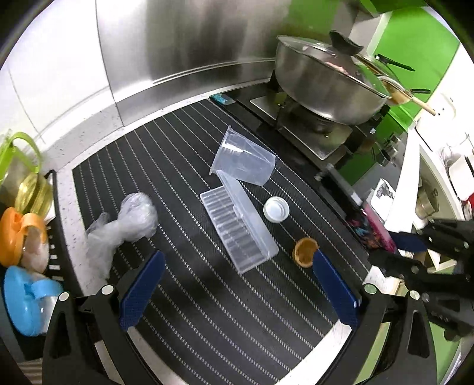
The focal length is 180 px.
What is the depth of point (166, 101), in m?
0.301
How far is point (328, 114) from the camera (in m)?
0.235
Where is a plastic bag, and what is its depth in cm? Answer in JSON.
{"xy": [137, 221], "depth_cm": 17.3}
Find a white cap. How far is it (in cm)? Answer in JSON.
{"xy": [275, 207], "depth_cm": 22.5}
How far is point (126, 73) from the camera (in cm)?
20.4
